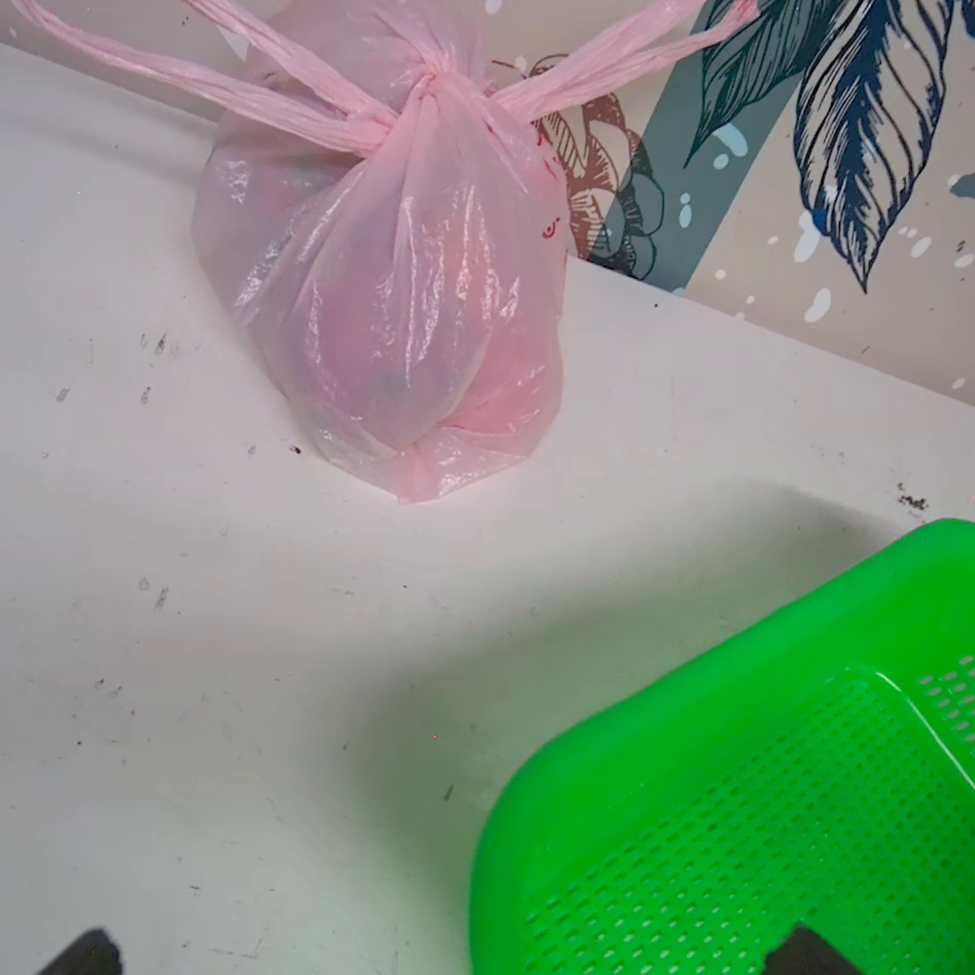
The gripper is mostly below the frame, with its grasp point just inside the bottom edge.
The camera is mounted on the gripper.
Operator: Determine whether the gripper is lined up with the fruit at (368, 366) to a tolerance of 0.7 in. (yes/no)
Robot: No.
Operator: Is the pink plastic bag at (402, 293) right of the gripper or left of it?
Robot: Left.
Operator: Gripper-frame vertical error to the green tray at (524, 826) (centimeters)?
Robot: Down: 7.5 cm.
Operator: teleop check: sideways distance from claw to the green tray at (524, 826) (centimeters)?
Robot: Right: 2.6 cm.
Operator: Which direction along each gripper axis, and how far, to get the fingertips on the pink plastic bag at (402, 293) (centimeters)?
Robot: Left: 1.8 cm, up: 5.7 cm, forward: 27.4 cm.
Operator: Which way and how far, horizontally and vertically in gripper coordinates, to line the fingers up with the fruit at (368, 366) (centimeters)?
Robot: Left: 3.5 cm, up: 2.7 cm.
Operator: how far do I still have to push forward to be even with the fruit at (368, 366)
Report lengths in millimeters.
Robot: 269 mm.
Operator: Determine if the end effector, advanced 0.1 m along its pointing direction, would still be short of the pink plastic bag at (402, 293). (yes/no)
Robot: Yes.
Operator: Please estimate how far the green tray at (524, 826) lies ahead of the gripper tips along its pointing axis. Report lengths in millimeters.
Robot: 97 mm.
